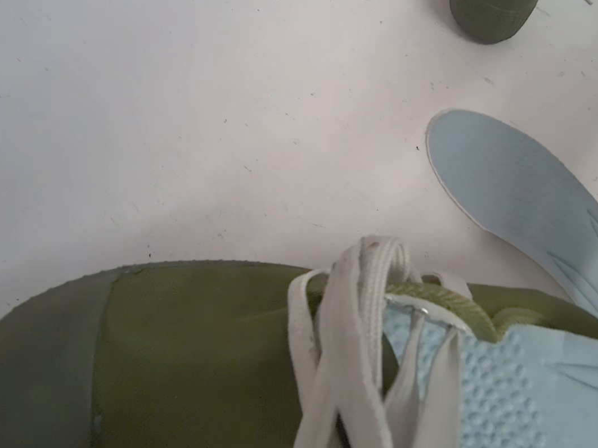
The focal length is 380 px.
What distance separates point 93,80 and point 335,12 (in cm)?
18.3

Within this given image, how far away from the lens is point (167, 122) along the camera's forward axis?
0.268 meters

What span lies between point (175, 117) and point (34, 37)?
0.411 ft

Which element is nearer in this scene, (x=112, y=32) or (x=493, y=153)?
(x=493, y=153)

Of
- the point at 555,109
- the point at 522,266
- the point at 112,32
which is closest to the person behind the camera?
the point at 522,266

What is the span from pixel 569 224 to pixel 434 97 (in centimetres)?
12.3

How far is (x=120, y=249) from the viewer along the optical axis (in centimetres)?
24.4

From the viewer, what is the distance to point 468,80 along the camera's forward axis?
265mm

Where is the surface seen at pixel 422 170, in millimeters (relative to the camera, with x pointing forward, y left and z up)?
(249, -86, 35)

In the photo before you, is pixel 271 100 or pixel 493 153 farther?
pixel 271 100

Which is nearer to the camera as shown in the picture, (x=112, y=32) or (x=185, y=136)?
(x=185, y=136)

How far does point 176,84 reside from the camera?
10.95 inches

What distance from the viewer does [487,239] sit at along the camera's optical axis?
233 mm

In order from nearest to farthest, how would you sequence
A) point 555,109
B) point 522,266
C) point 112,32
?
point 522,266, point 555,109, point 112,32

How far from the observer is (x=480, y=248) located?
23.1cm

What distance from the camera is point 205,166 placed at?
257mm

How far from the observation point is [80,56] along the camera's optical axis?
0.953 feet

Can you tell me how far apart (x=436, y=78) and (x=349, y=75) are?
6.7 centimetres

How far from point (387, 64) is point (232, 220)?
0.519 feet

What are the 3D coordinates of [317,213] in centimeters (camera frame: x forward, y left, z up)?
(24.4, -1.4, 0.6)

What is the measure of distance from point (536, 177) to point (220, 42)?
0.246 m

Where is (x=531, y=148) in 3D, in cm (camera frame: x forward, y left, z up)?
(23.9, -16.3, 4.9)

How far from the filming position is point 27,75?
288mm
